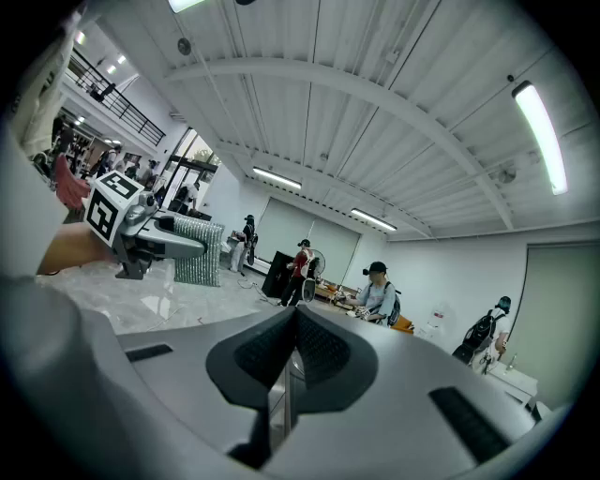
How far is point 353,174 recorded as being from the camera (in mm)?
2374

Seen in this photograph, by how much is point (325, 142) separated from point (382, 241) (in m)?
4.08

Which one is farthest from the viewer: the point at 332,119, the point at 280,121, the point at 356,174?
the point at 356,174

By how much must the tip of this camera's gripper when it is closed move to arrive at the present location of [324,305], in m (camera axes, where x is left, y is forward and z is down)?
(-0.716, 3.732, 1.963)

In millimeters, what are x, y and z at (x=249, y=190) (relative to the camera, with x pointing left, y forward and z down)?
(1745, 4598, -1561)

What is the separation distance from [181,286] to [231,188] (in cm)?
374.3

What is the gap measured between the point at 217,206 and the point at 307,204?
10.243ft

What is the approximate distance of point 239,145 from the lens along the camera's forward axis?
2712mm

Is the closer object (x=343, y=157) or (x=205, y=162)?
(x=343, y=157)

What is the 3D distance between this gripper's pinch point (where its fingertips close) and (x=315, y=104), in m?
1.99

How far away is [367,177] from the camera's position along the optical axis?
7.419 feet

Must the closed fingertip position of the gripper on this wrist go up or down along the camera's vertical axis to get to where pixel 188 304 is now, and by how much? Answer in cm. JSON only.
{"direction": "down", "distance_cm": 89.6}

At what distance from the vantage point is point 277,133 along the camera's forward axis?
2.04 meters

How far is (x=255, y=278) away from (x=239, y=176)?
3.26m

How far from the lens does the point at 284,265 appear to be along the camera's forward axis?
3.21 m

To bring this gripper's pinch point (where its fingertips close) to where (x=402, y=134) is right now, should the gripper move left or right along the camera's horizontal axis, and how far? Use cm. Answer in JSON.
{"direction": "right", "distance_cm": 115.5}

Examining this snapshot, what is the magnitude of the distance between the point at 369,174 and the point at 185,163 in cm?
709.5

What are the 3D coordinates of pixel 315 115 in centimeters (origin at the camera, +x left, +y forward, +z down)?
(-18.9, 145.6, -151.3)

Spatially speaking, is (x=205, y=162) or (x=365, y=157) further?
(x=205, y=162)

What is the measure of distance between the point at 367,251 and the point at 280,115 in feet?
14.97

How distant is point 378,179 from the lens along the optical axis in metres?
2.18

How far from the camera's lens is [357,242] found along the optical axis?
471.3 cm

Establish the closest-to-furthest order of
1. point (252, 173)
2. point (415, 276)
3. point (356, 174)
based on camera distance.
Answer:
point (356, 174)
point (415, 276)
point (252, 173)

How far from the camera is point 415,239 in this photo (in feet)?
10.62

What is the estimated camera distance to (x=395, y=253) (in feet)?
13.01

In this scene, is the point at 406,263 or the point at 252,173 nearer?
the point at 406,263

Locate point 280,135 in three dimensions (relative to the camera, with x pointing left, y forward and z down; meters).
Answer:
(0.329, 2.061, -1.683)
